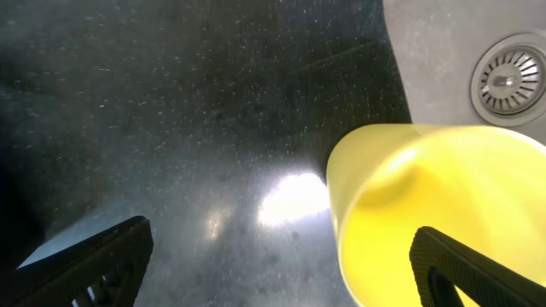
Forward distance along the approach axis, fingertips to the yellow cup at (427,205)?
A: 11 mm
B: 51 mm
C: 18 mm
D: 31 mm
B
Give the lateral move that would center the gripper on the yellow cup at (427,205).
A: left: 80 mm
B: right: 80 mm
B
